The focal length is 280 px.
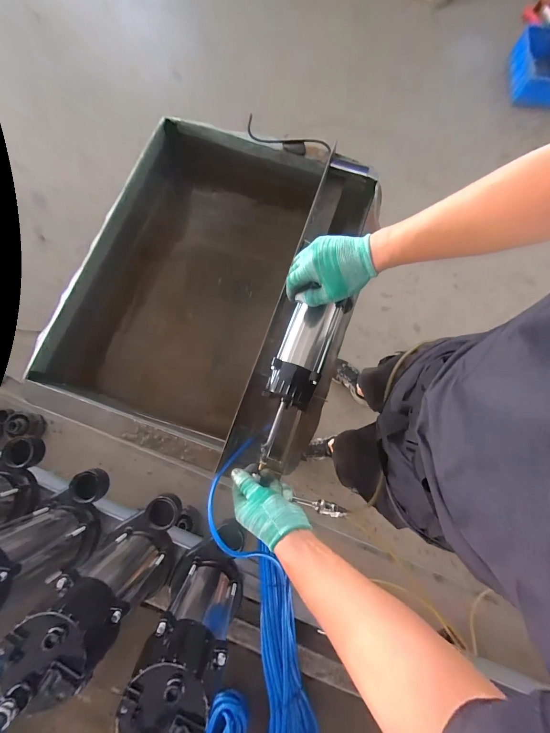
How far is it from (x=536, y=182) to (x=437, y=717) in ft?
1.69

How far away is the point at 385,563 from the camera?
3.567 feet

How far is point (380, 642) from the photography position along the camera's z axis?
281 mm

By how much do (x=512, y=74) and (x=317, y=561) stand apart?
2606 mm

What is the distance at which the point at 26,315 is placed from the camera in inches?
49.79

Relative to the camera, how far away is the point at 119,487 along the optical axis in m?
1.19

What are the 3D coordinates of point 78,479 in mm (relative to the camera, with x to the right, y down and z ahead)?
(-337, 193, 479)

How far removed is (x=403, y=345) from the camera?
140.1cm

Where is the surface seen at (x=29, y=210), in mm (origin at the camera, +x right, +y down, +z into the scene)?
(-1222, -778, 1390)

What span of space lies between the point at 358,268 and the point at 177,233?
548 millimetres

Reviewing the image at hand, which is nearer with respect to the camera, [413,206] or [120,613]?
[120,613]

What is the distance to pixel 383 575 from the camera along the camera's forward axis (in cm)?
108.3

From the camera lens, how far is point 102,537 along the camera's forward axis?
0.50m

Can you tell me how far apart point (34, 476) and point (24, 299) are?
1153 mm

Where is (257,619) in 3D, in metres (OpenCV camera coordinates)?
(-0.032, 0.447, 0.493)

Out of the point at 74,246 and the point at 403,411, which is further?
the point at 74,246

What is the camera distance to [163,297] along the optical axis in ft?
2.52

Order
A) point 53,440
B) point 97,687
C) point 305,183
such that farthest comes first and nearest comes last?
1. point 53,440
2. point 305,183
3. point 97,687

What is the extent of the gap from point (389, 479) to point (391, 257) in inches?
14.02

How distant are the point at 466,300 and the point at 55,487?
175.9 cm

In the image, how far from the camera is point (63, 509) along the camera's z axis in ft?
1.55

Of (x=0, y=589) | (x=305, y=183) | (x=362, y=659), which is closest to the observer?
(x=362, y=659)
